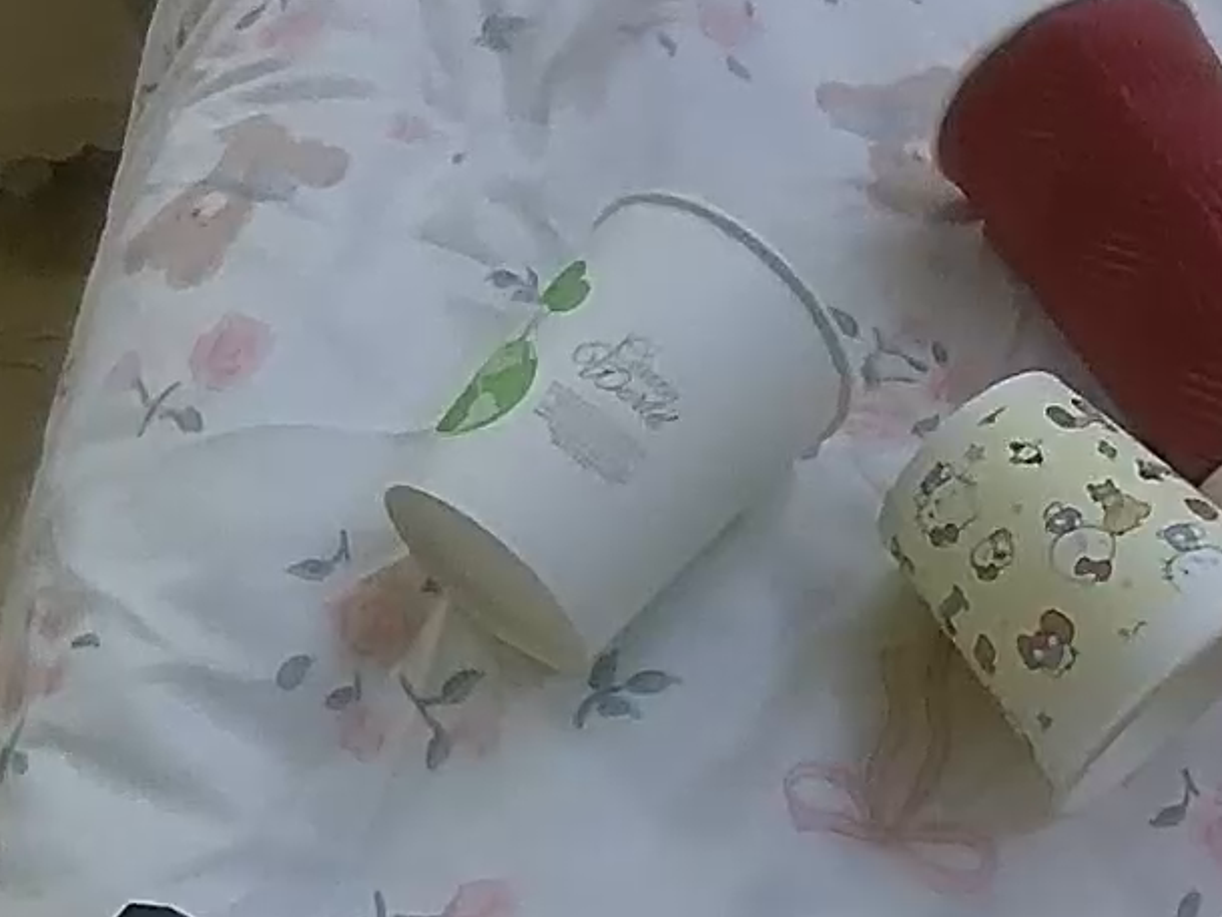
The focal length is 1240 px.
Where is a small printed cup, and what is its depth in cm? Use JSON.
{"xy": [681, 364], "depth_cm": 23.2}
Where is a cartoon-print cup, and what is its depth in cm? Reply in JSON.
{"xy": [1104, 598], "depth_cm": 21.7}
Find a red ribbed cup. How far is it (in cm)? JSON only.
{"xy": [1104, 147], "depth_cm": 27.4}
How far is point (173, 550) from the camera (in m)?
0.243
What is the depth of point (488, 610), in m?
0.248
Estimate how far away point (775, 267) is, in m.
0.239
